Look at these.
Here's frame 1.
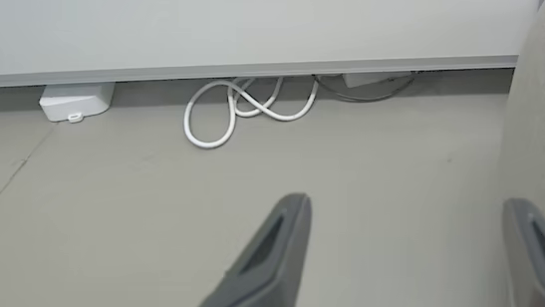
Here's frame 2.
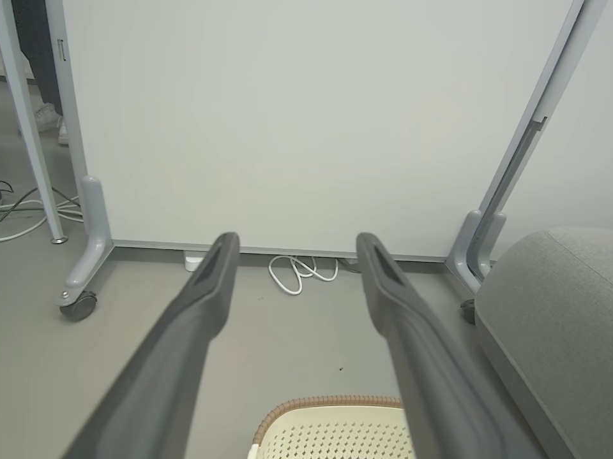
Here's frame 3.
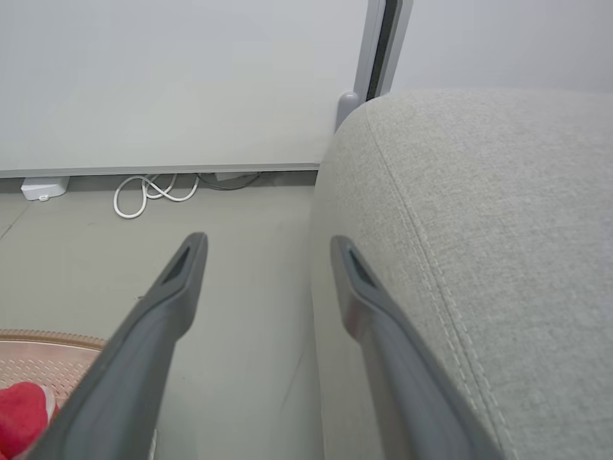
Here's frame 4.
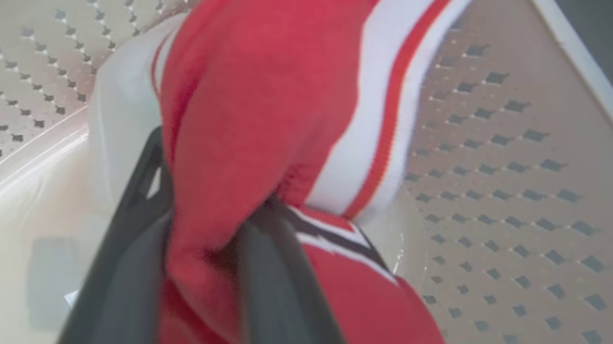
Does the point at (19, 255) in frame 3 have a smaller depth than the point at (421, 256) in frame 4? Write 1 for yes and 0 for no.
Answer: 0
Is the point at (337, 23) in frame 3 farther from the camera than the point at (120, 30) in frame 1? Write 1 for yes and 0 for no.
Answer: 0
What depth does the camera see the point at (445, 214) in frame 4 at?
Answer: about 24.5cm
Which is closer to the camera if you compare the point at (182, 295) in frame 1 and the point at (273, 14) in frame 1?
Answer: the point at (182, 295) in frame 1
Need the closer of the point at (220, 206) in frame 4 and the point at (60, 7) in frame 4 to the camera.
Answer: the point at (220, 206) in frame 4
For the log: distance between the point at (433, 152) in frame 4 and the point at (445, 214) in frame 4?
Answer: about 3.5cm
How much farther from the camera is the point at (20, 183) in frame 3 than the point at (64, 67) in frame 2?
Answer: 15.5cm
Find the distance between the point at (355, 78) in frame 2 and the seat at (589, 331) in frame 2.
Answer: about 57.3cm
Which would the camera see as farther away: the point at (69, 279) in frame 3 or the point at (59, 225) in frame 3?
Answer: the point at (59, 225) in frame 3
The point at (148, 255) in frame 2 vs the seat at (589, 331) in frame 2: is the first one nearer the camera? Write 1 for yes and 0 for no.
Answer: 0
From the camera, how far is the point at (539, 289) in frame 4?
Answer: about 20.4cm
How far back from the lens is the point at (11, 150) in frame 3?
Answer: about 58.3cm
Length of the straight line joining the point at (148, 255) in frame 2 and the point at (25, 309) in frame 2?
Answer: about 27.6cm
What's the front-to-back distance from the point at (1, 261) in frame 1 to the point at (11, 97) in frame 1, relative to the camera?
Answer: about 27.9cm
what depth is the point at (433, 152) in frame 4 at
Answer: about 22.8cm
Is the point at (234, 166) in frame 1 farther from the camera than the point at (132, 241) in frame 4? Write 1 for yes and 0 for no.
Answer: 1
